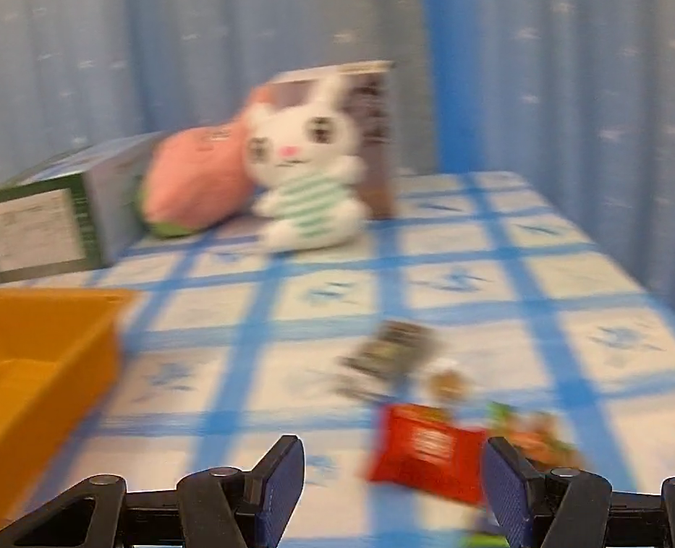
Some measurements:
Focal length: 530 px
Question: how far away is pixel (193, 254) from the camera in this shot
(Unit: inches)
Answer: 25.1 in

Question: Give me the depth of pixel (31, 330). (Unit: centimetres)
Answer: 45.1 cm

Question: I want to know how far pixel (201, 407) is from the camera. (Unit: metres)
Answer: 0.374 m

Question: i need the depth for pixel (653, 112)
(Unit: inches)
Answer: 26.5 in

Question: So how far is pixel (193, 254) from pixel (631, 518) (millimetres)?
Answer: 610 mm

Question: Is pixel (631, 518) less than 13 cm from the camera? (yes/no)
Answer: Yes

